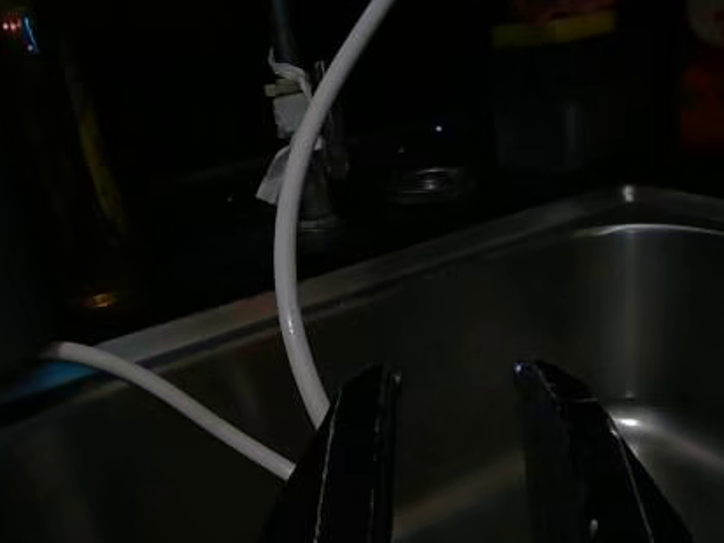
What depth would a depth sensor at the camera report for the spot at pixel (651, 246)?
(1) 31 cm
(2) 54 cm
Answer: (2) 54 cm
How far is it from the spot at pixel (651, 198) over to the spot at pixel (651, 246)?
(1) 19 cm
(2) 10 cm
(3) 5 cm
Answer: (3) 5 cm
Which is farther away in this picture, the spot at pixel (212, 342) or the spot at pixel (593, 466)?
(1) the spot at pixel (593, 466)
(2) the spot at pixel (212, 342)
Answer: (2) the spot at pixel (212, 342)
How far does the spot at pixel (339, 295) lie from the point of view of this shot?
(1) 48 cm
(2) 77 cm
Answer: (1) 48 cm
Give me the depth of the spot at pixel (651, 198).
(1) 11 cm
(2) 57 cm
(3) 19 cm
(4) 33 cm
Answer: (2) 57 cm
